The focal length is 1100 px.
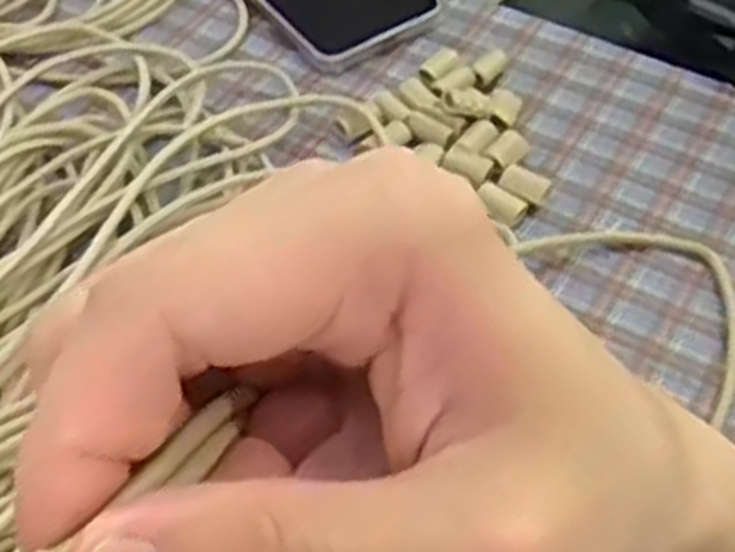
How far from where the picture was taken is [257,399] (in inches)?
8.06

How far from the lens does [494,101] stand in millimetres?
477

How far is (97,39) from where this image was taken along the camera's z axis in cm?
50.3

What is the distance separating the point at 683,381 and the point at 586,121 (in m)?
0.135

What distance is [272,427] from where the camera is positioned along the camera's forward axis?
0.204 m

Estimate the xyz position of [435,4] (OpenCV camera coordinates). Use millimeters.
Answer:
(33, -131, 522)

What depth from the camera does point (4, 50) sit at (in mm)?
503

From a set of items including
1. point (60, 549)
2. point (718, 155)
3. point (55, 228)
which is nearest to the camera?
point (60, 549)

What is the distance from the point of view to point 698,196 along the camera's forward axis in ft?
1.496

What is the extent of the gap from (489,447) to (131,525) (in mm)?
54

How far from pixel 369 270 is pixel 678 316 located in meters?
0.271

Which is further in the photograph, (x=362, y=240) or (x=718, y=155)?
(x=718, y=155)

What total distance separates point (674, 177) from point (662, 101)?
0.046 meters

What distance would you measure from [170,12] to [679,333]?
287mm

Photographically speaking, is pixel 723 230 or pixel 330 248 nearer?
pixel 330 248

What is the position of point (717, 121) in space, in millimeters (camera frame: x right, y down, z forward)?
(153, -68, 482)

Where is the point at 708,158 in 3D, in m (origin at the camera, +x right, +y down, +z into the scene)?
(0.145, -0.050, 0.468)

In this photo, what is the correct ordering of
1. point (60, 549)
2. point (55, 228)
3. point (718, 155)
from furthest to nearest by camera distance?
point (718, 155)
point (55, 228)
point (60, 549)

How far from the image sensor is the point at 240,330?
0.543ft

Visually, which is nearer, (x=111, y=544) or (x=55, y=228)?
(x=111, y=544)

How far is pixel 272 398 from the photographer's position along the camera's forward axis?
0.674ft

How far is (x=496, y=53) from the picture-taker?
0.499m

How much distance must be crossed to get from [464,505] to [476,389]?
2.0 cm
